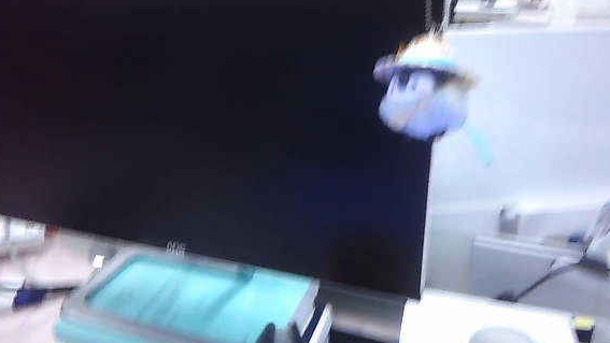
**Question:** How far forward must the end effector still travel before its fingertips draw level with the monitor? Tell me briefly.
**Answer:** Something like 34.2 cm.

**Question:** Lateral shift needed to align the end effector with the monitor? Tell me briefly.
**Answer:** From here, 11.3 cm left.

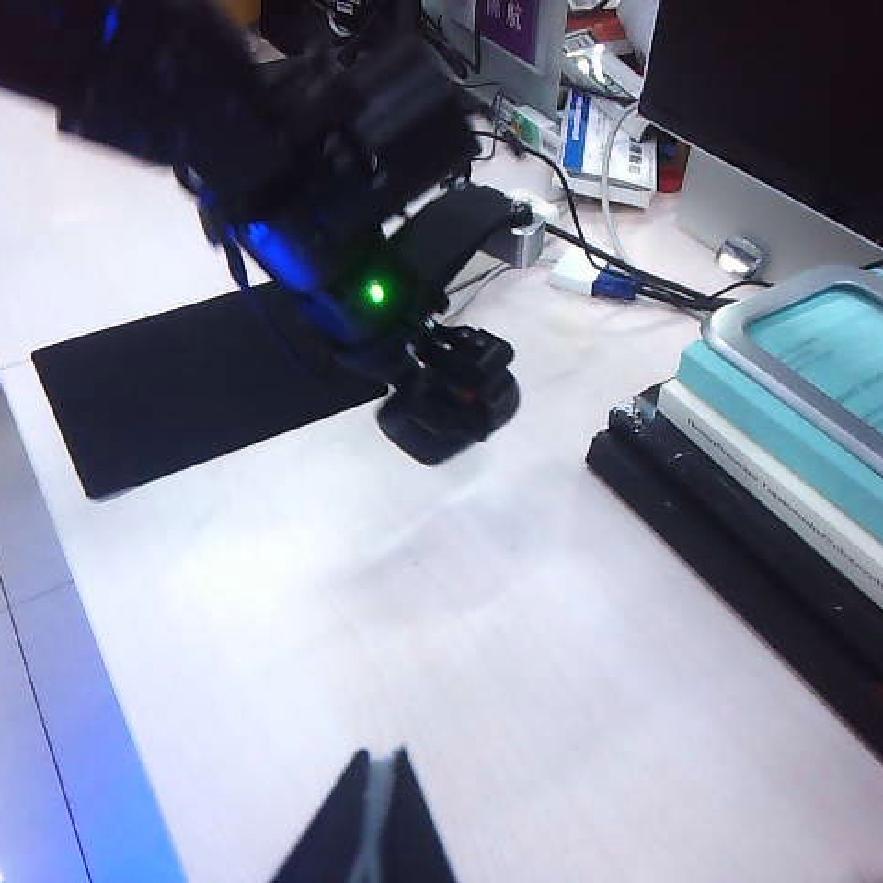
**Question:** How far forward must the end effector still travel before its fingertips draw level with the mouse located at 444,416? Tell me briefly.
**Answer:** Something like 32.0 cm.

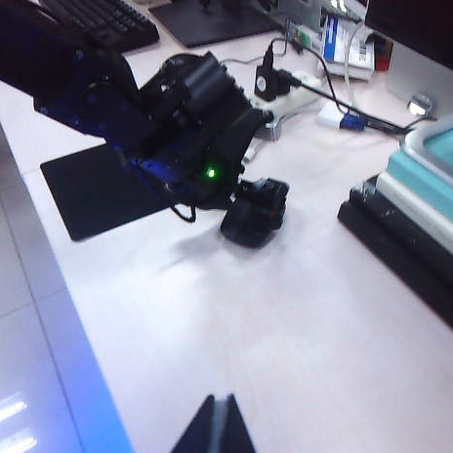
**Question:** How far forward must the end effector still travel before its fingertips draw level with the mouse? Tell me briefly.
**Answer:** Something like 36.8 cm.

